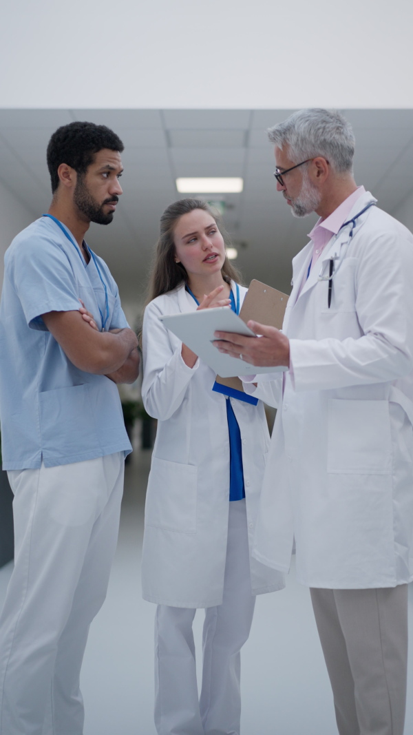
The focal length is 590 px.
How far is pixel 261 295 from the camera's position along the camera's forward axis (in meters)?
1.40

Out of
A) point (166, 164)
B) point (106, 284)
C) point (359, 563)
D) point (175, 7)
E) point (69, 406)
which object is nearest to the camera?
point (359, 563)

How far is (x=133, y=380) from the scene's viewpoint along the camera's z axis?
1.69 meters

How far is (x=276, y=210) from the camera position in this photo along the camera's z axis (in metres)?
6.09

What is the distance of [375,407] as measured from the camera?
1.28 metres

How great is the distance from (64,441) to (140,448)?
38.8ft

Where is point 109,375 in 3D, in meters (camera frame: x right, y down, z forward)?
(-0.27, 0.02, 1.66)

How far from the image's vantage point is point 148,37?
3.77m

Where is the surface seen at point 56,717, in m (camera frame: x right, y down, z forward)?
(-0.40, 0.94, 1.58)

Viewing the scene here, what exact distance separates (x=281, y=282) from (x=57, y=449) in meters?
8.55

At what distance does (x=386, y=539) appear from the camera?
1268 mm

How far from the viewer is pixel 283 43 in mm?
3777

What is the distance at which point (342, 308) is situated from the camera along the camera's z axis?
133 cm

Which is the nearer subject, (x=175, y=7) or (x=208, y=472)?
(x=208, y=472)

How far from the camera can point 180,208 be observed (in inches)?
75.9

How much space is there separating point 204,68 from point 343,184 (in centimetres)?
282

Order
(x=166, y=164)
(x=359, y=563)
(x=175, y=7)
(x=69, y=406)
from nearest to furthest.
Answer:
(x=359, y=563) → (x=69, y=406) → (x=175, y=7) → (x=166, y=164)

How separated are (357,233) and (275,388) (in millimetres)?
551

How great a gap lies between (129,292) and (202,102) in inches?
267

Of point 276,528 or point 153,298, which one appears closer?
point 276,528

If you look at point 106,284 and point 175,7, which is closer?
point 106,284

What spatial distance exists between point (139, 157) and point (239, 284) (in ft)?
10.1

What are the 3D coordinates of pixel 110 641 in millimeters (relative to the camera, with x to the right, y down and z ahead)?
(-433, 1237, 2650)
